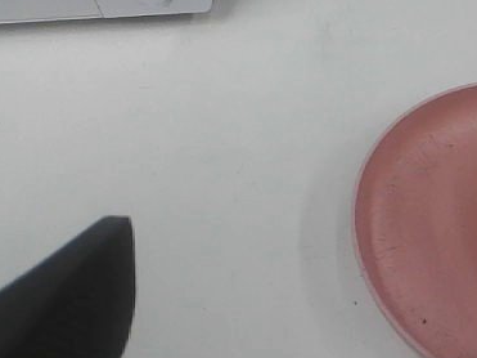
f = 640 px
forward distance from the gripper tips along the gripper's pointing direction to the pink plate at (427, 240) (millimetres):
222
